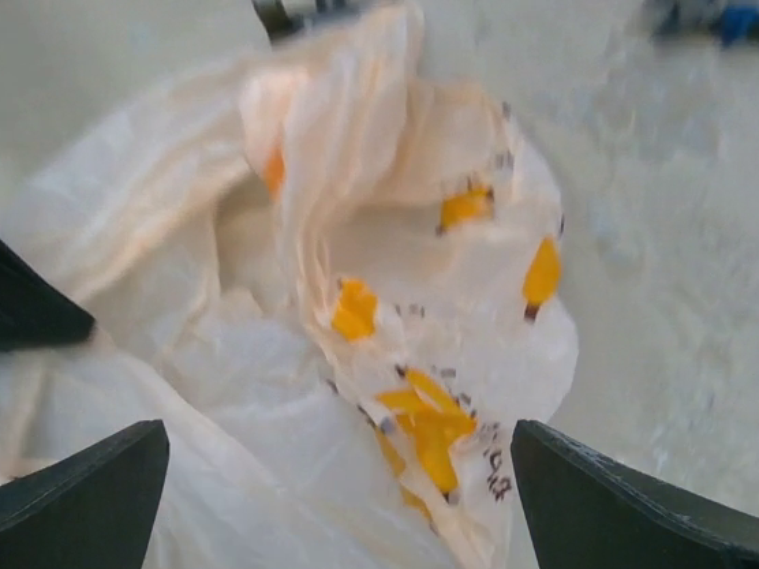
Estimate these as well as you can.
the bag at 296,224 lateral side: left
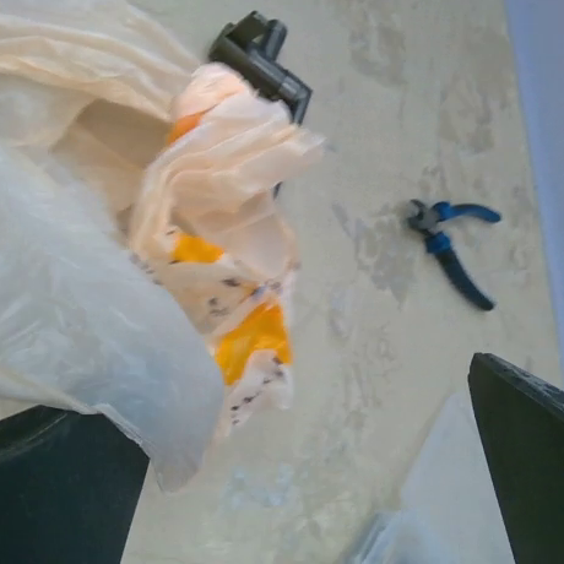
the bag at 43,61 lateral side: left
